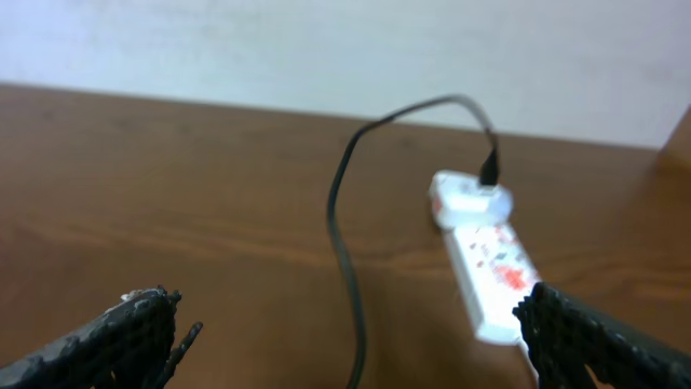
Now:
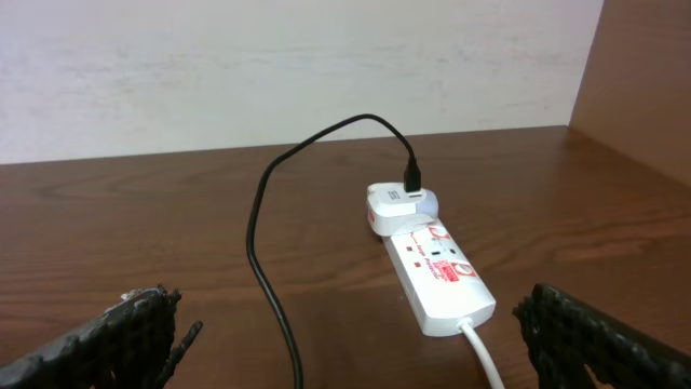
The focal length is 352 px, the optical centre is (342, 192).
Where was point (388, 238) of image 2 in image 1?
[450, 231]
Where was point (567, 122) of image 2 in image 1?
[660, 146]
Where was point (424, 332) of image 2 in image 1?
[477, 336]
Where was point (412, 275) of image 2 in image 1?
[473, 273]
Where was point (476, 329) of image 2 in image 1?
hidden
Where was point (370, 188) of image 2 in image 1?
[438, 176]
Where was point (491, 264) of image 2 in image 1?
[558, 280]
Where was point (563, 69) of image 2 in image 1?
[672, 85]
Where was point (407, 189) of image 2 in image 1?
[482, 183]
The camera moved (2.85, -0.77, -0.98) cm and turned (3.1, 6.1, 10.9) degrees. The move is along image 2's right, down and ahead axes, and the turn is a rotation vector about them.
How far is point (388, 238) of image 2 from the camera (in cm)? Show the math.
Match in image 1: (450, 231)
Lens distortion: small
Corrected for the turn = (450, 231) rotated by (-3.1, -6.1, -10.9) degrees = (418, 232)
Parallax in x = 418 - 388 = 30 px
Pixels from centre = 418 - 342 = 76 px
Depth = (focal length · move right - pixels from centre · move ahead) / parallax = (352 · 2.85 - 76 · (-0.98)) / 30 = (1003.2 - (-74.48)) / 30 = 1077.68 / 30 = 35.9 cm
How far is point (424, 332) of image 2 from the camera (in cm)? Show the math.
Match in image 1: (477, 336)
Lens distortion: small
Corrected for the turn = (477, 336) rotated by (-3.1, -6.1, -10.9) degrees = (464, 328)
Parallax in x = 464 - 424 = 40 px
Pixels from centre = 464 - 342 = 122 px
Depth = (focal length · move right - pixels from centre · move ahead) / parallax = (352 · 2.85 - 122 · (-0.98)) / 40 = (1003.2 - (-119.56)) / 40 = 1122.76 / 40 = 28.1 cm
